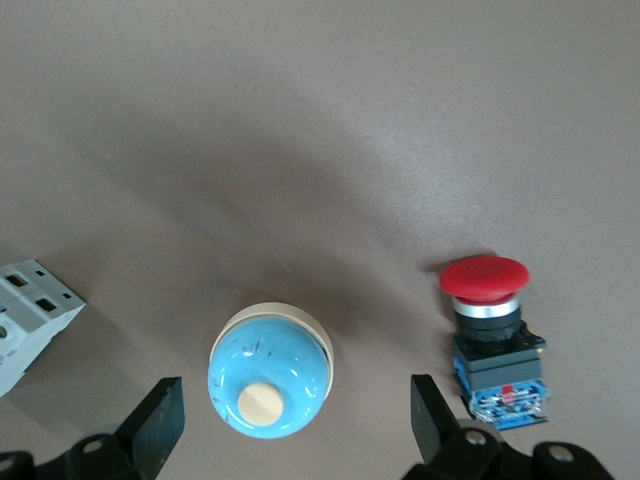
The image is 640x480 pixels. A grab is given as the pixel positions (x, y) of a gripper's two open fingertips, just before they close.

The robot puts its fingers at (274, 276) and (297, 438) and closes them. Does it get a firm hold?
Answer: Yes

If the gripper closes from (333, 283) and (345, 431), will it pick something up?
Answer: No

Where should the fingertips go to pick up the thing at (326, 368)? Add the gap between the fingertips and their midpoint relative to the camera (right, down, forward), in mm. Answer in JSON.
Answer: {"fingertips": [[192, 337], [354, 385]], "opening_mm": 85, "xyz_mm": [-24, 60, 194]}

